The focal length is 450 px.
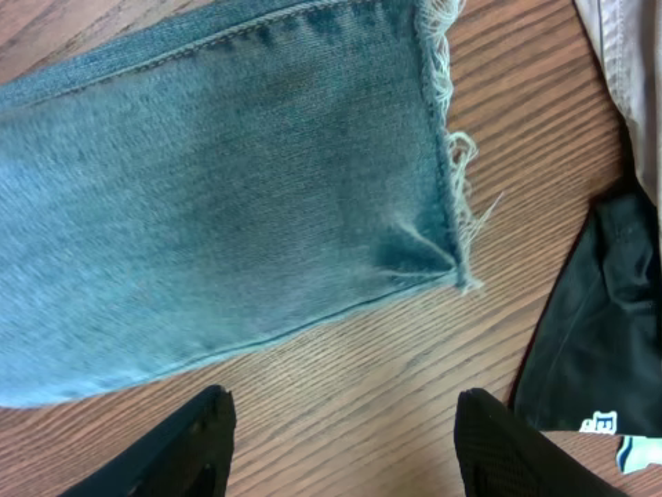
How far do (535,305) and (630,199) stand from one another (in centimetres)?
6.5

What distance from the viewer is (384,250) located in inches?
7.42

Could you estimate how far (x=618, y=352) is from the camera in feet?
0.765

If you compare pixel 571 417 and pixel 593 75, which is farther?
pixel 571 417

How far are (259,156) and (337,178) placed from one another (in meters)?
0.030

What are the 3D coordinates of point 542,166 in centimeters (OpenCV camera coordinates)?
(8.8, -3.4, 18.4)

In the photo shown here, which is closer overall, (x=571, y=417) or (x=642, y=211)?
(x=642, y=211)

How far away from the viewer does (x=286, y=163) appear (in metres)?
0.166

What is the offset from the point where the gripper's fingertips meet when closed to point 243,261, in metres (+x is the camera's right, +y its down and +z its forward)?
(-0.038, -0.029, 0.087)

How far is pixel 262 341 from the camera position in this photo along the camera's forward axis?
20.5 centimetres

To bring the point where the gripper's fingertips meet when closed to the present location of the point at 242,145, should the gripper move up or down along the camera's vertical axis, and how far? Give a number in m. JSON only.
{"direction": "up", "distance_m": 0.071}

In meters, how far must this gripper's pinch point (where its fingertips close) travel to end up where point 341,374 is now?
0.129

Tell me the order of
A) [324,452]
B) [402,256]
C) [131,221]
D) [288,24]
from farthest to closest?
[324,452] → [402,256] → [131,221] → [288,24]

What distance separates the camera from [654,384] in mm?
245

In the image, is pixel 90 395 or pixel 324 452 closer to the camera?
pixel 90 395

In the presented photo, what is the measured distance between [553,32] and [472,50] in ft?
0.103

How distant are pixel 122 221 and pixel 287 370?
10.1cm

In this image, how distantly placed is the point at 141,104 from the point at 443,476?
0.257 metres

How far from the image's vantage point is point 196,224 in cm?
17.2

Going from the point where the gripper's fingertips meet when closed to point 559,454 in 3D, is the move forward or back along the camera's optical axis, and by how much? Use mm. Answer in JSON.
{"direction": "back", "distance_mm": 32}

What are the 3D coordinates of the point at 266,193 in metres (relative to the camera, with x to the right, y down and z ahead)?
(-0.024, -0.021, 0.170)

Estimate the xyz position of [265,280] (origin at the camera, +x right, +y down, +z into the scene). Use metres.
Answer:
(-0.027, 0.013, 0.187)

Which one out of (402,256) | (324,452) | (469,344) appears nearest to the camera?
(402,256)

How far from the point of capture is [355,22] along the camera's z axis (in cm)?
14.9

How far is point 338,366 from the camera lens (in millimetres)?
218

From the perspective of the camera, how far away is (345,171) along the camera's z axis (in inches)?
6.70

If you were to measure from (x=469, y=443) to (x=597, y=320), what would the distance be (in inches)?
6.87
